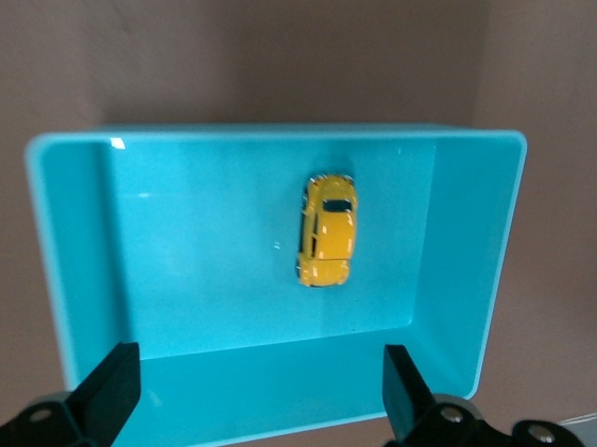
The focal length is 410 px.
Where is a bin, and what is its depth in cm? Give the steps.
Pixel: (73, 255)
Opposite edges: (49, 292), (498, 277)
Apparent span = √((498 - 49)² + (292 - 277)²) = 449 px
Physical span ≈ 30.2 cm
Depth = focal length · physical span / apparent span = 410 · 30.2 / 449 = 27.6 cm
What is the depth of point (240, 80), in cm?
30.6
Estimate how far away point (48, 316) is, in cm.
33.8
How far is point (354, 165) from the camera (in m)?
0.344
